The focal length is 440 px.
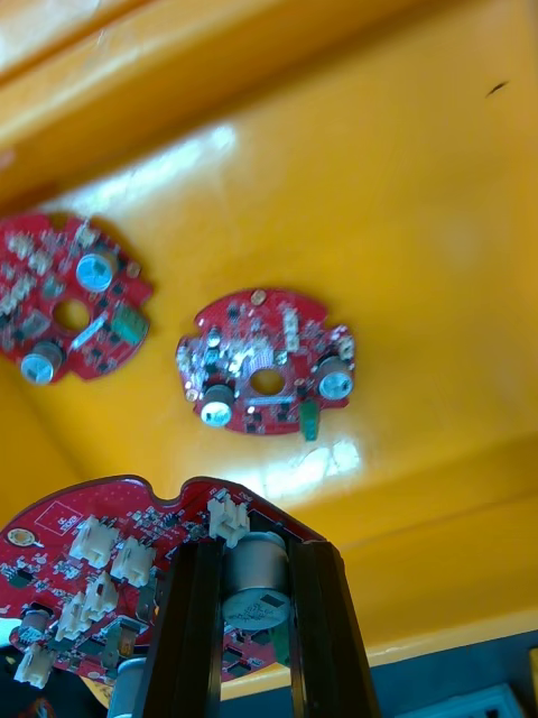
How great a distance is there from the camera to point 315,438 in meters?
0.24

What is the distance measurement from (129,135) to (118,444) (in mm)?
170

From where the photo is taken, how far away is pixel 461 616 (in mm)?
232

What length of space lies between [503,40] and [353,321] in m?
0.13

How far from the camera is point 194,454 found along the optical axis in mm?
265

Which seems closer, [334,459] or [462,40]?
[462,40]

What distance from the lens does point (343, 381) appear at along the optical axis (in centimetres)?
21.5

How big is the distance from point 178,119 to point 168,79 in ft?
0.15

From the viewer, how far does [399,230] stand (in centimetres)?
21.0

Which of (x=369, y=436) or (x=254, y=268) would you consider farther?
(x=369, y=436)

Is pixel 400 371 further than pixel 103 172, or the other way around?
pixel 400 371

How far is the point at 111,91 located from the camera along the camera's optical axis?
0.14m

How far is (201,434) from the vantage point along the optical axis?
0.850 ft

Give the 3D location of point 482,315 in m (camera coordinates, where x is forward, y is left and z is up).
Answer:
(0.225, -0.115, 0.017)

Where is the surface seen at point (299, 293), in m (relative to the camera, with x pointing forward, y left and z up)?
(0.210, -0.020, 0.026)

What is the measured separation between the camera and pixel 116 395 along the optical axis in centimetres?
25.1

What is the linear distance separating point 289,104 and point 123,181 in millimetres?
83
